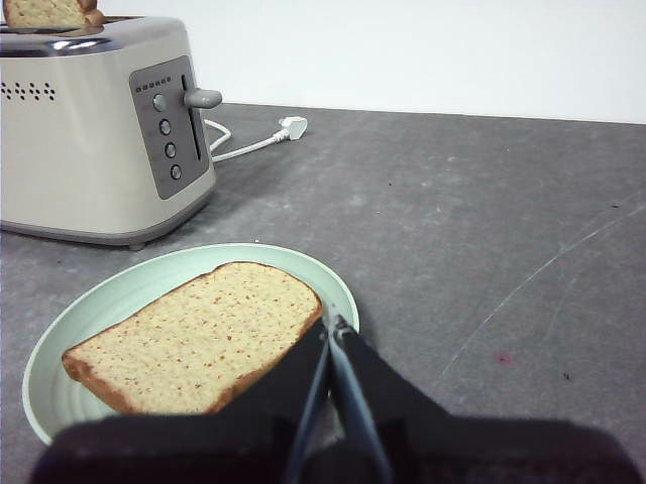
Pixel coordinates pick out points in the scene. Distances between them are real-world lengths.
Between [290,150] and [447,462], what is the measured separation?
59.8 cm

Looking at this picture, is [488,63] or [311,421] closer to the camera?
[311,421]

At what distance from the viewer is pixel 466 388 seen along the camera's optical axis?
0.885 ft

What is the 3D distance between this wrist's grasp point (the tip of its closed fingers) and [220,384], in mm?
144

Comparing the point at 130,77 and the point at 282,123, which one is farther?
the point at 282,123

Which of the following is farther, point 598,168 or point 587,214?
point 598,168

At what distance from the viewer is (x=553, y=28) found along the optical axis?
632 millimetres

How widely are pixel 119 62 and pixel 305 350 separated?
321mm

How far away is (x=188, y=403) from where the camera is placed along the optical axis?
0.242m

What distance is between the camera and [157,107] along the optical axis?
1.249 ft

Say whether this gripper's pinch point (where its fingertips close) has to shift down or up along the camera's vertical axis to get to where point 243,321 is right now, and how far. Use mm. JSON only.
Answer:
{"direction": "down", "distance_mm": 27}

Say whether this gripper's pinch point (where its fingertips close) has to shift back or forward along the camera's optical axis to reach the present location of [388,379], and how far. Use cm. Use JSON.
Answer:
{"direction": "back", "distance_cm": 4.1}

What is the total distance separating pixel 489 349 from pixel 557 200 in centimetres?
24.2

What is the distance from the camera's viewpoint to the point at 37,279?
0.383 m

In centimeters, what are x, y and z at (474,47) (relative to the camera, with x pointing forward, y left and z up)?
(67.7, -21.3, 28.6)

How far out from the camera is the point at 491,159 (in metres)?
0.566

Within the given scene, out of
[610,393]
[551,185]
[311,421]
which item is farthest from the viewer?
[551,185]

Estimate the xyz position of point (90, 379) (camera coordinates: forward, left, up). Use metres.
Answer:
(0.263, 0.138, -0.080)

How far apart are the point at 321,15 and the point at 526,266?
547 millimetres

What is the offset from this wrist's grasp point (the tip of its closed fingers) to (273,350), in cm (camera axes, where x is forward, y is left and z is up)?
(14.1, 3.5, -4.0)

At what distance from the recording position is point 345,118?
742mm

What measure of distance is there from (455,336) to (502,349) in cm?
3.0

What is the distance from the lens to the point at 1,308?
35.3 cm

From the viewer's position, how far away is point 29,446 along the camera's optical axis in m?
0.249

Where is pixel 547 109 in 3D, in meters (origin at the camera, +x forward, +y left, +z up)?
(0.686, -0.324, 0.197)

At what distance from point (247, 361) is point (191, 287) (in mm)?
91

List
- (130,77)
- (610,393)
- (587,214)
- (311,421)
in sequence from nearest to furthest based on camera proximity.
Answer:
(311,421) < (610,393) < (130,77) < (587,214)
